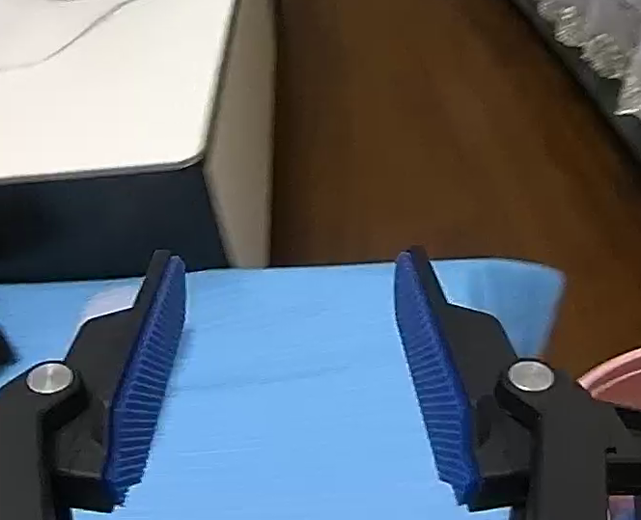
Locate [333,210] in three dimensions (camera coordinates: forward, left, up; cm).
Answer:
(87.4, -1.9, 7.2)

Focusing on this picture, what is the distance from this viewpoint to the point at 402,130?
3.275 feet

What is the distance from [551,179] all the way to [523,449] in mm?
870

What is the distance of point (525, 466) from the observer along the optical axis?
7.3 cm

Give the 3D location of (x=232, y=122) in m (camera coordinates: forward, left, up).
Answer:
(0.408, 0.063, 0.097)

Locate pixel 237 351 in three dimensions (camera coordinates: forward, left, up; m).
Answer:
(0.333, 0.046, -0.053)

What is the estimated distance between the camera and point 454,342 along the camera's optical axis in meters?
0.093

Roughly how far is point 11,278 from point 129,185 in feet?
0.433

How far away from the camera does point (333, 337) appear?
0.336m

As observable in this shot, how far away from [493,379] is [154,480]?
24.4cm

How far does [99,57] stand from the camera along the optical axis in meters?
0.404

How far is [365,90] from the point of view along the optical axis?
1102 mm

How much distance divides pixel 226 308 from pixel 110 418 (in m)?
0.277

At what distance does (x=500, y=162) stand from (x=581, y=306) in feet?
0.999

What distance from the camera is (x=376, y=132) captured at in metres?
1.001

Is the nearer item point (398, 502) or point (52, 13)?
point (398, 502)

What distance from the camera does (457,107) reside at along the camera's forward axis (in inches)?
40.46

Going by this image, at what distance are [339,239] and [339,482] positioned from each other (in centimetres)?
57.2

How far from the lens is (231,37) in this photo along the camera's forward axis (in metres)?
0.423

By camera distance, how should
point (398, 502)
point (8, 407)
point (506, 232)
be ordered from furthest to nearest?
1. point (506, 232)
2. point (398, 502)
3. point (8, 407)

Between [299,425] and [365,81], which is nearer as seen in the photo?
[299,425]

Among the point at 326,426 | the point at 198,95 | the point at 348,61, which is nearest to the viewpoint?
the point at 326,426

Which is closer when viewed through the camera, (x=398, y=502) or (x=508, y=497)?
(x=508, y=497)
